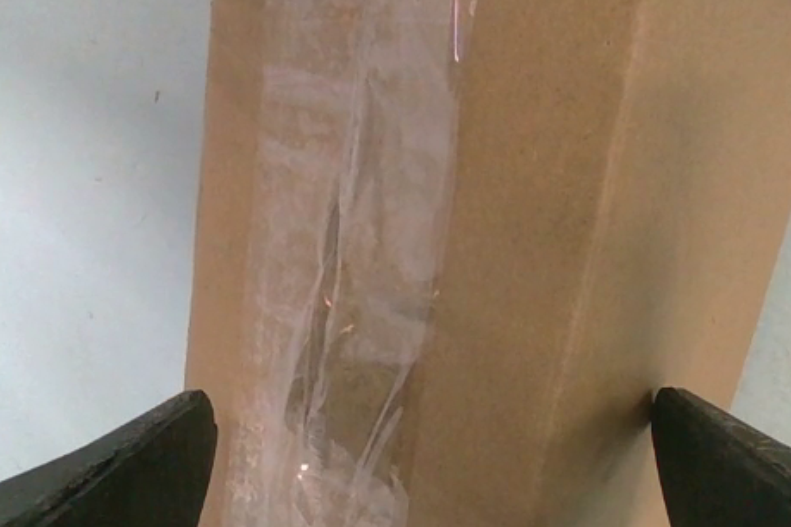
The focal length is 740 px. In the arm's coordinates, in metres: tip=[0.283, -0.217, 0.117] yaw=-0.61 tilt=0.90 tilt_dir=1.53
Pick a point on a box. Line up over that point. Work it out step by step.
Box: at (517, 76)
Spot straight below the gripper: (432, 403)
Offset right in the image ≈ 0.030 m
Offset up in the image ≈ 0.058 m
Image right, in the arm's axes = (cos(yaw), sin(yaw)) = (cos(-0.61), sin(-0.61)) = (0.820, -0.573)
Image up, in the arm's axes = (-sin(yaw), cos(yaw)) = (0.573, 0.820)
Move = offset right × image right + offset up × image up = 0.030 × (0.820, -0.573) + 0.058 × (0.573, 0.820) = (0.058, 0.030) m
Target = tip + move = (0.283, -0.217) + (0.058, 0.030) = (0.341, -0.187) m
Distance to move = √(0.058² + 0.030²) = 0.065 m
Lined up before the move (within 0.02 m)? 0.065 ≥ 0.02, so no
